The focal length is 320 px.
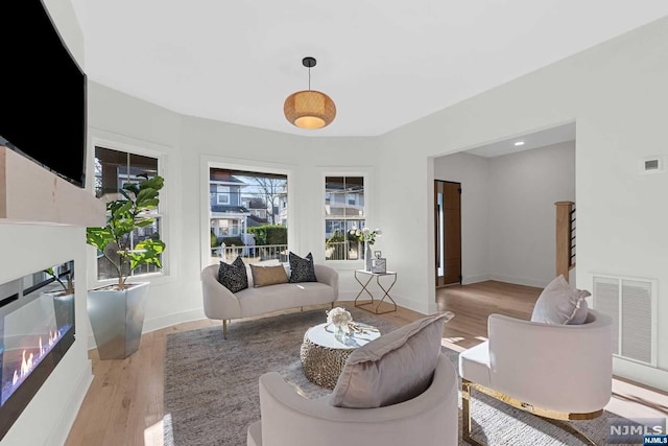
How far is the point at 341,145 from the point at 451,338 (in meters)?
3.41

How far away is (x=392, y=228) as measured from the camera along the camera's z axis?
5.11 m

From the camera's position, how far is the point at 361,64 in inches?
118

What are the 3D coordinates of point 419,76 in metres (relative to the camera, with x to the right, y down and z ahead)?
(0.89, -1.52, 3.29)

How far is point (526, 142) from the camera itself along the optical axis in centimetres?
575

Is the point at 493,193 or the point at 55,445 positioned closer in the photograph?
the point at 55,445

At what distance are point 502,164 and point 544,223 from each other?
1511 millimetres

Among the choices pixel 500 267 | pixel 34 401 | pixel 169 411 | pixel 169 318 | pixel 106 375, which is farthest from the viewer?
pixel 500 267

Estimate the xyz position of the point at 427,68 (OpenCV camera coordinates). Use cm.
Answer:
(92, -152, 311)

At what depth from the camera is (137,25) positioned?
2.40m

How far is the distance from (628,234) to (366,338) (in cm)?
233

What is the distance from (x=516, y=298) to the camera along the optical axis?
5.34 m

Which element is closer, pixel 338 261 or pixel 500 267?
pixel 338 261

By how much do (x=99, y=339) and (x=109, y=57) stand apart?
261 cm

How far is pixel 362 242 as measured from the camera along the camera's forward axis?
5.50m

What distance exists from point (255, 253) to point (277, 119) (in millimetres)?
2087

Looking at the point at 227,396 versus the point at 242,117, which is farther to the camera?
the point at 242,117

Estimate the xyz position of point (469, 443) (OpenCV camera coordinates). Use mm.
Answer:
(796, 1298, 1857)

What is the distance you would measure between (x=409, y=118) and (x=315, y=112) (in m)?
2.38

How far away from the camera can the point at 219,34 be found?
8.28 ft

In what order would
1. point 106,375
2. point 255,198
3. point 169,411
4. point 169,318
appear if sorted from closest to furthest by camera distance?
point 169,411
point 106,375
point 169,318
point 255,198

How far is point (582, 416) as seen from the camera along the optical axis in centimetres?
169

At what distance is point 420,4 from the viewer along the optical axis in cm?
220
